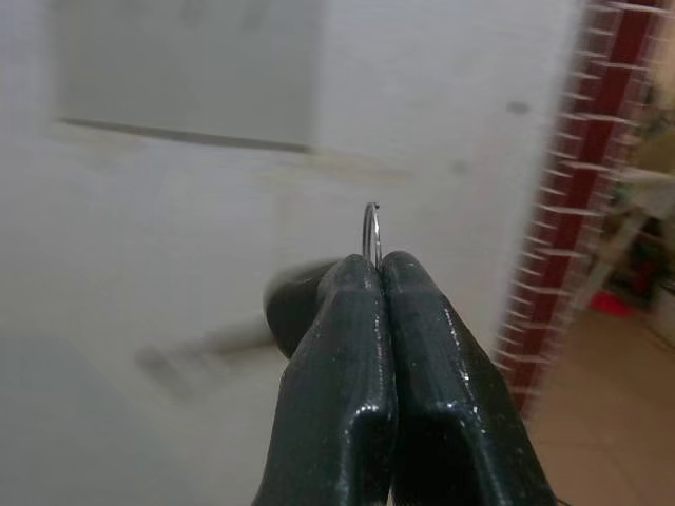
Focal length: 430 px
How far is the spot at pixel (325, 168) from me, looking through this camera?
Answer: About 514 mm
Under 300 mm from the camera, the spot at pixel (577, 84)?
Answer: No
How far are the spot at pixel (446, 163) and the spot at pixel (325, 168) from each other?
Answer: About 145 mm
